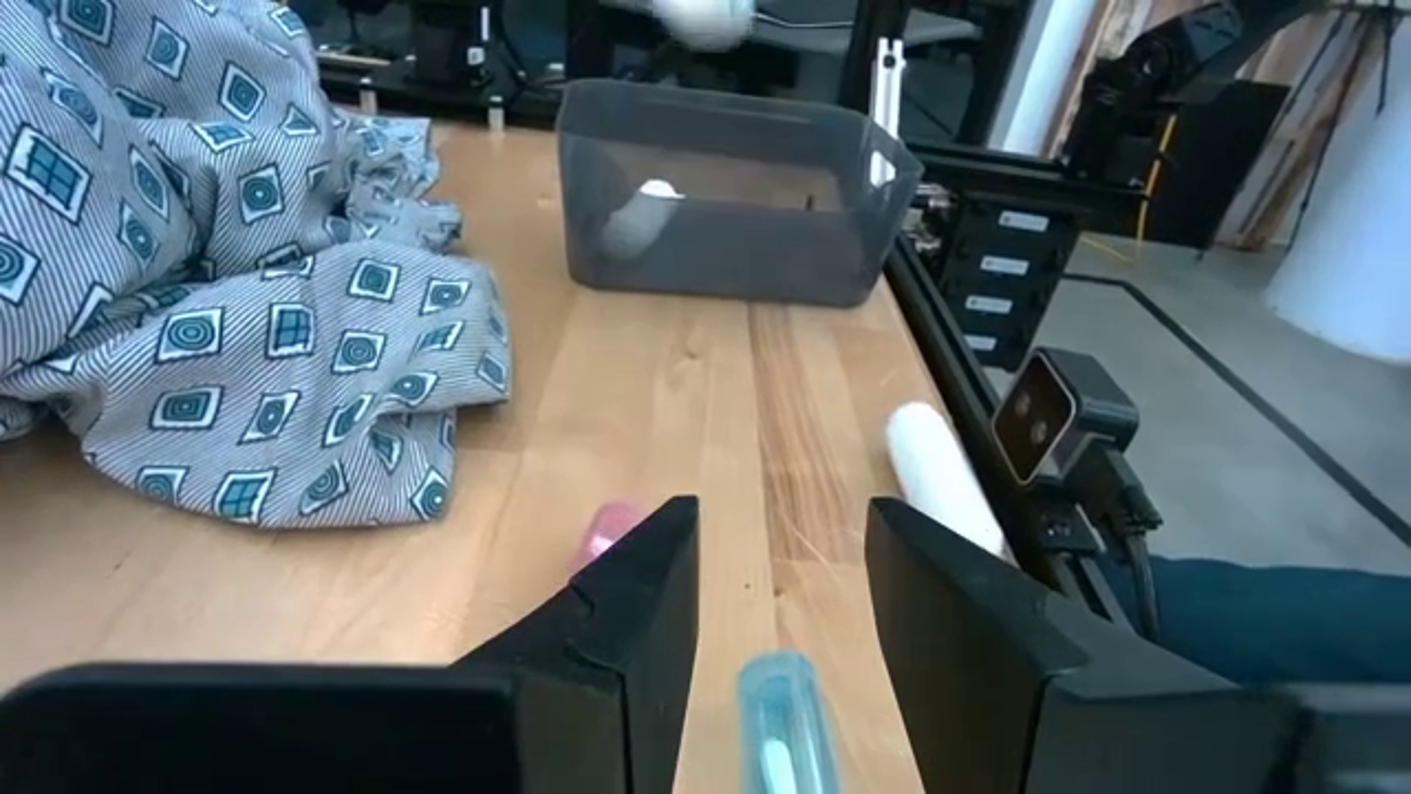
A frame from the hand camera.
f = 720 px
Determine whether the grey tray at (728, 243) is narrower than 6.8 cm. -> no
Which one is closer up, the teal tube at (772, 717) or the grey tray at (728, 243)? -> the teal tube
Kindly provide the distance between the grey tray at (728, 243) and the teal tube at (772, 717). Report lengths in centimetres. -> ~23.4 cm
